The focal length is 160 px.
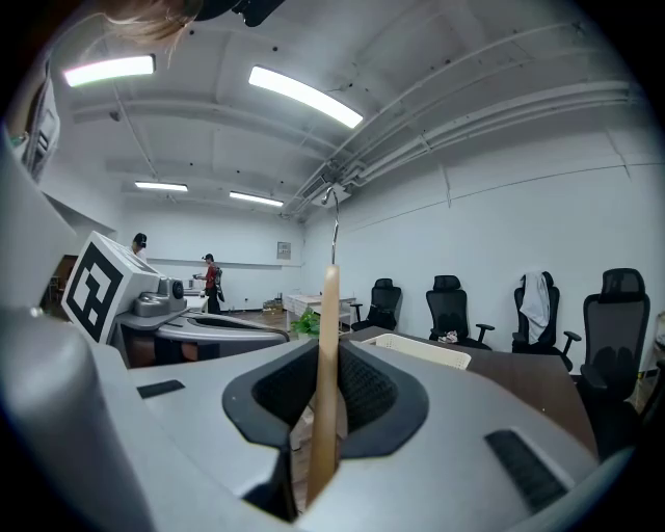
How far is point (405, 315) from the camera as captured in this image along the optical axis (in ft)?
7.251

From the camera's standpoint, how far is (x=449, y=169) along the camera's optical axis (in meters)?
1.708

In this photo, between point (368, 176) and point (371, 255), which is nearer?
point (368, 176)

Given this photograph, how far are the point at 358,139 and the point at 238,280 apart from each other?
14.985ft

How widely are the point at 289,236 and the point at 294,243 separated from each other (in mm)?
302

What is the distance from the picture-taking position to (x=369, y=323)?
2278 mm

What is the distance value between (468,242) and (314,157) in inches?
108.57

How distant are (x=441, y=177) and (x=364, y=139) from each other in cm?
141.8

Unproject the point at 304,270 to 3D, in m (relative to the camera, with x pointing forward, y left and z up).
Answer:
(5.149, 0.924, -0.235)

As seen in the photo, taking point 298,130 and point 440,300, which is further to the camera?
point 298,130

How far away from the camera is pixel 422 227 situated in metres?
2.087

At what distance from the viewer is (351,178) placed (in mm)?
2597

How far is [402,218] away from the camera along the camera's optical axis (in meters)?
2.373

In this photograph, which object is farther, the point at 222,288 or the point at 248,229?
the point at 248,229

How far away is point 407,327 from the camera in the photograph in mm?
2157

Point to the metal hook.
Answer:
(337,222)

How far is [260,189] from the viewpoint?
3562 mm

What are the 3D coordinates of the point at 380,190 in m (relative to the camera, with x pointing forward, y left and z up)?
(2.762, -0.911, 1.388)
